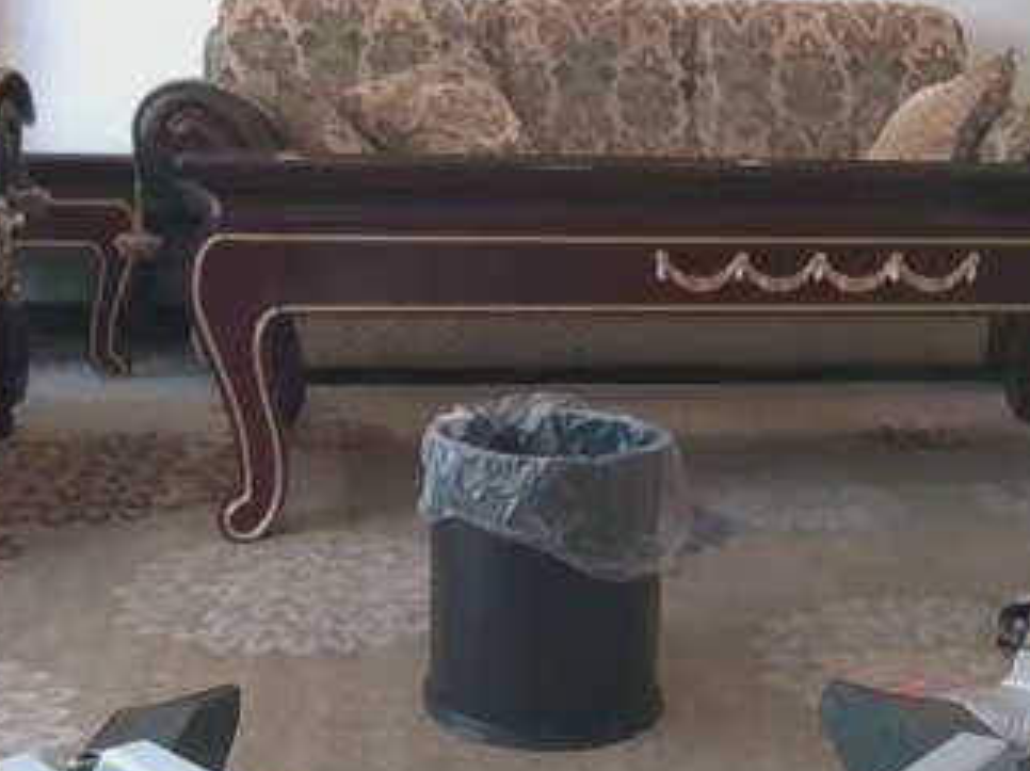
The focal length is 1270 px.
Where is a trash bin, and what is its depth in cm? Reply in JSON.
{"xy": [551, 497], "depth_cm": 104.4}
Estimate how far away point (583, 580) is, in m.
1.069
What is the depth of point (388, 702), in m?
1.195
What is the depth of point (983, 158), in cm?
298.3
